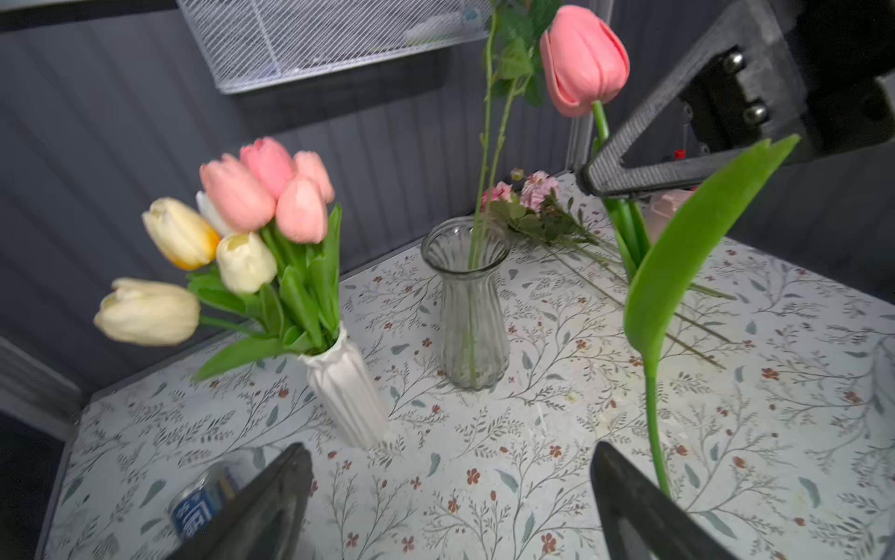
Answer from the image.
Question: Compute the offset of the white vase from the fingertips (where they meet when closed) in the camera frame, x right, y forward, z up, in millimetres.
Answer: (-107, 219, -45)

